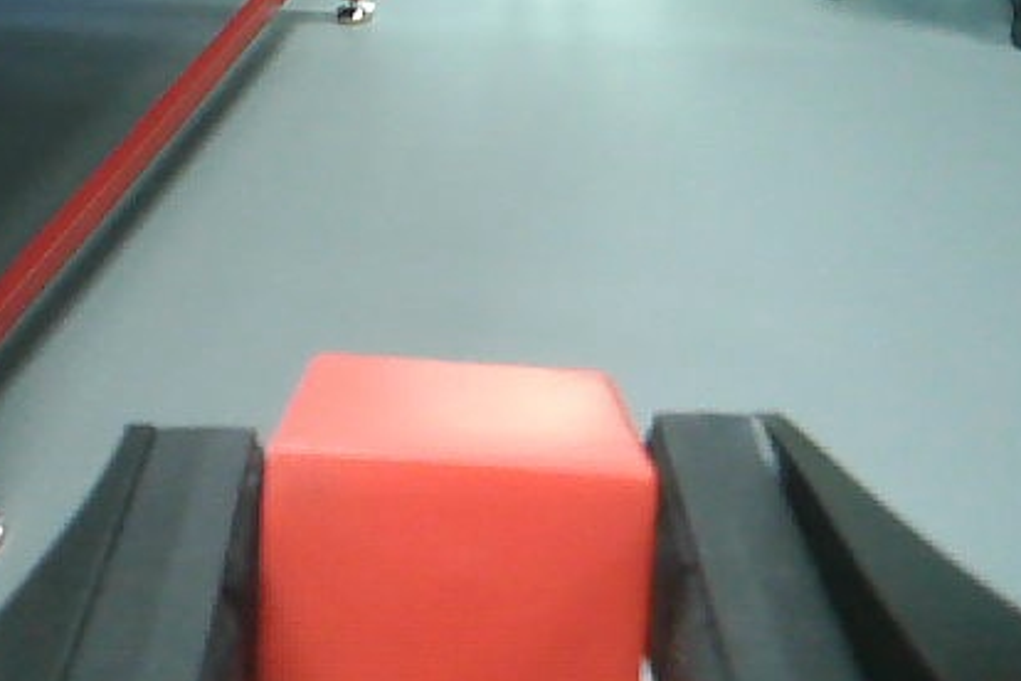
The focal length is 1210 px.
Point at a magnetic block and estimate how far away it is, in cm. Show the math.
Position in the image: (457, 553)
Edge pixels: (261, 576), (648, 594)
Apparent size = √((648 − 261)² + (594 − 576)²) = 387 px
Actual size ≈ 3.2 cm
Depth = focal length × actual size ÷ apparent size = 1210 × 3.2 ÷ 387 = 10.0 cm
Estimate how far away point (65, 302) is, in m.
1.729
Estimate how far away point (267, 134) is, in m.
2.062
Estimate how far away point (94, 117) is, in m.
2.146
